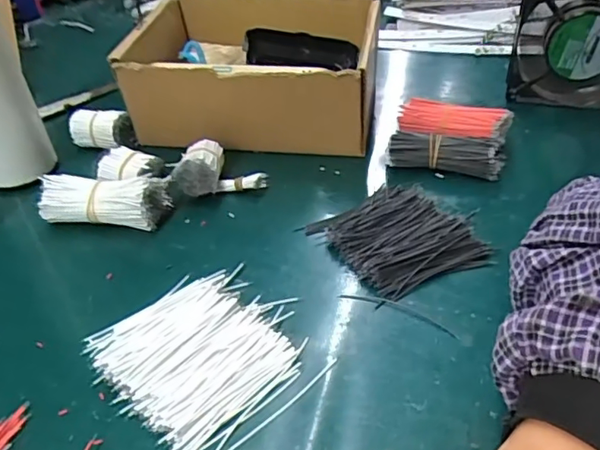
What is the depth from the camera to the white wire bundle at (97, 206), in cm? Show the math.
Edges: (40, 194), (174, 205)
Physical span across the view ≈ 10.4 cm
Span in the image = √((174 - 40)² + (205 - 194)²) = 134 px
Focal length ≈ 550 px
Depth = focal length × physical span / span in the image = 550 × 10.4 / 134 = 42.7 cm
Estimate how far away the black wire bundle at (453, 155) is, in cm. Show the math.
Edges: (387, 150), (505, 161)
Physical span across the view ≈ 10.1 cm
Span in the image = √((505 - 387)² + (161 - 150)²) = 119 px
Depth = focal length × physical span / span in the image = 550 × 10.1 / 119 = 46.7 cm
